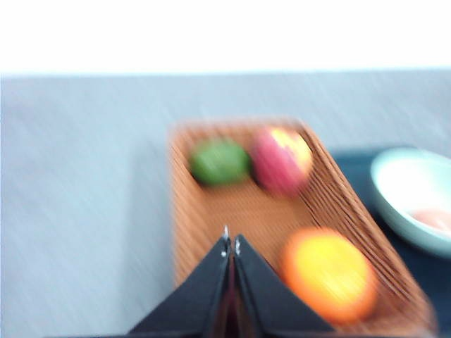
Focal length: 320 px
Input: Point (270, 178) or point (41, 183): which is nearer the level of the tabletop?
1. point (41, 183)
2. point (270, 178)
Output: 1.
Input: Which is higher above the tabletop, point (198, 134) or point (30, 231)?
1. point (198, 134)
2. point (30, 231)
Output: 1.
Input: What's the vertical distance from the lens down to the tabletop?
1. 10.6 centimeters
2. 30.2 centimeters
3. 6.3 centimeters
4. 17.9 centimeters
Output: 2.
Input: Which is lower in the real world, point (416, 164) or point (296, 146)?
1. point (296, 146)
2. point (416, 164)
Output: 2.
